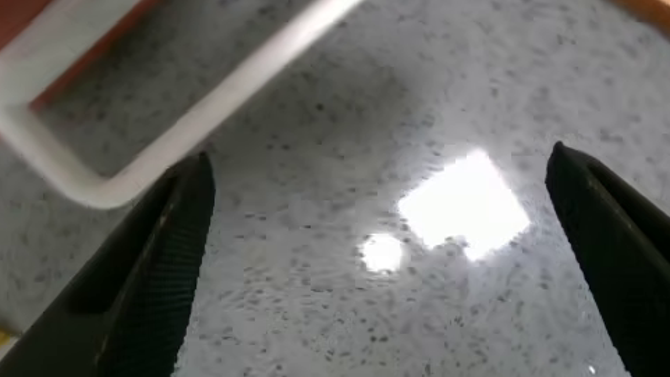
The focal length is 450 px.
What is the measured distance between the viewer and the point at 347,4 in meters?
0.143

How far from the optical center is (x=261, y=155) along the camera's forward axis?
196 mm

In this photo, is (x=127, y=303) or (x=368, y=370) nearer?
(x=127, y=303)

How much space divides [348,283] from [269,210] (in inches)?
1.98

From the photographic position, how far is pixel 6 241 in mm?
201

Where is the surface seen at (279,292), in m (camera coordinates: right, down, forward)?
(-0.026, 0.049, 0.211)

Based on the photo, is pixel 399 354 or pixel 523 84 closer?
pixel 523 84

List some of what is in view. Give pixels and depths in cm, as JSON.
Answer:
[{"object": "handle", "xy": [245, 82], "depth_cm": 14.7}]

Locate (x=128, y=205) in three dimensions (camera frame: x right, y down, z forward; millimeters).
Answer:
(-90, 7, 198)

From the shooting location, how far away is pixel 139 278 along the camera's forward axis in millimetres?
82

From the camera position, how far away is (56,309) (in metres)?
0.078

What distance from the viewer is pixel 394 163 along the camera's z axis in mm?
199

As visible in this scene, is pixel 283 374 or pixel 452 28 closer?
pixel 452 28

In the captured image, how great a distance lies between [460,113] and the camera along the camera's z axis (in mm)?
195

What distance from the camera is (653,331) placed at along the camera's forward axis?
8.1 centimetres

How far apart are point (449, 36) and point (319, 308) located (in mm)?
135

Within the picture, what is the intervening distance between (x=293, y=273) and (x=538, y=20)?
0.508 feet

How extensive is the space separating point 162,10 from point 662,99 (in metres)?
0.220
